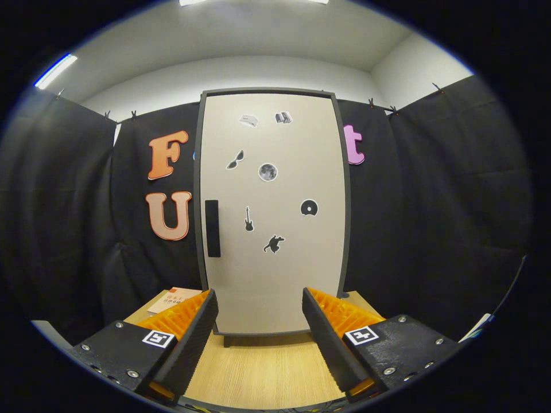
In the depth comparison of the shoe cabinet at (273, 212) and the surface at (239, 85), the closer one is the shoe cabinet at (273, 212).
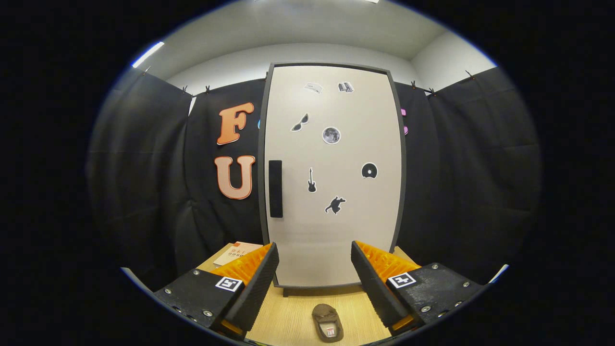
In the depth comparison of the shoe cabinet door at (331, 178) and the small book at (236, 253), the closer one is the shoe cabinet door.
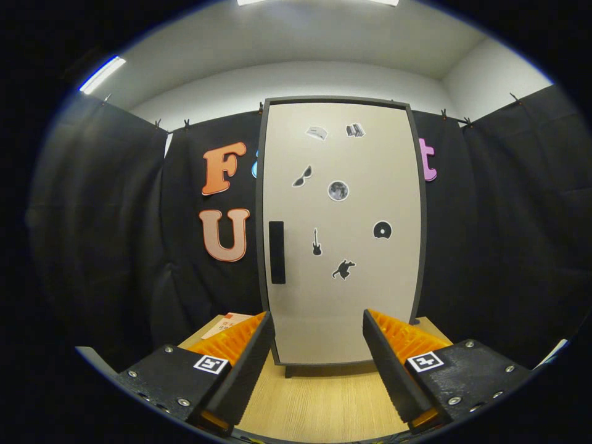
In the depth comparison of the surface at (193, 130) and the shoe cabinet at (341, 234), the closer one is the shoe cabinet at (341, 234).
